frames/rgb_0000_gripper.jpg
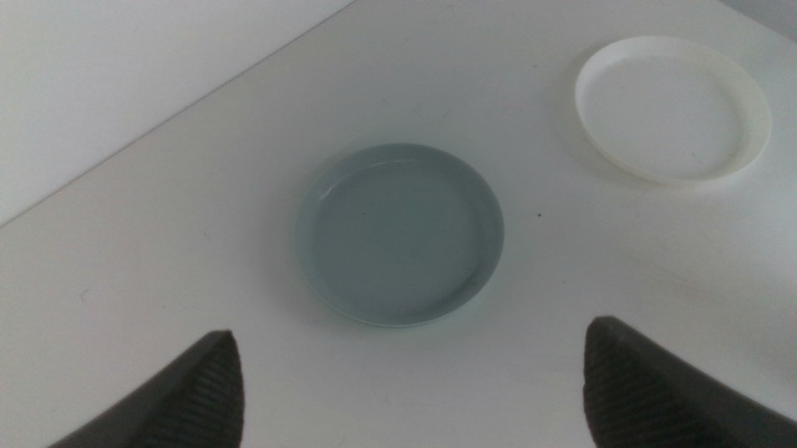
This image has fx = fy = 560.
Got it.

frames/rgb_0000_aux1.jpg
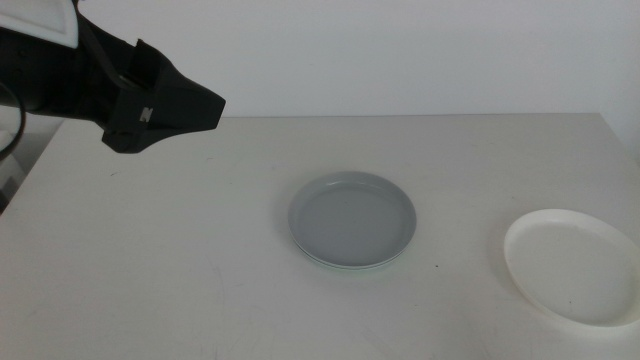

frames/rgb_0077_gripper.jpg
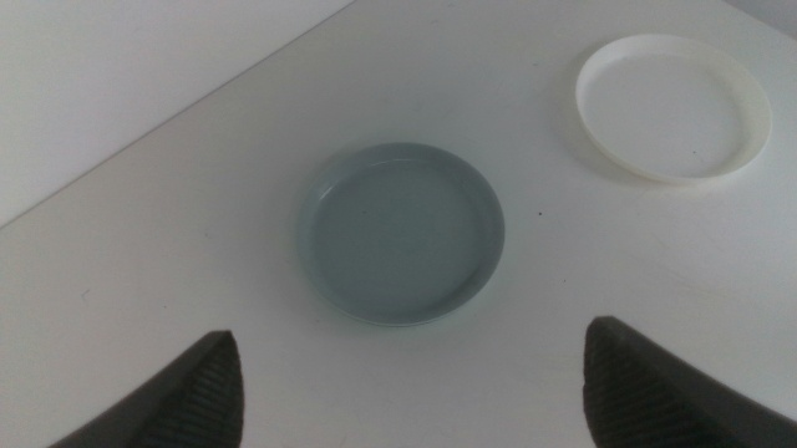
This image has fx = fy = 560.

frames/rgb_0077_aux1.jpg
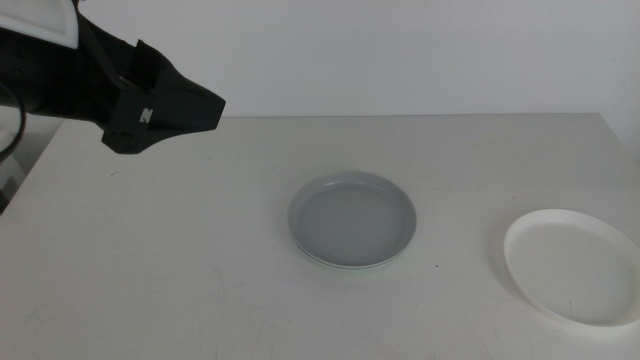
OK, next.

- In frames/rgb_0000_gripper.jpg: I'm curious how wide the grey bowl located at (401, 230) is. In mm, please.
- Approx. 187mm.
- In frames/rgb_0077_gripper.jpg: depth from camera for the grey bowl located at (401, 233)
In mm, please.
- Approx. 528mm.
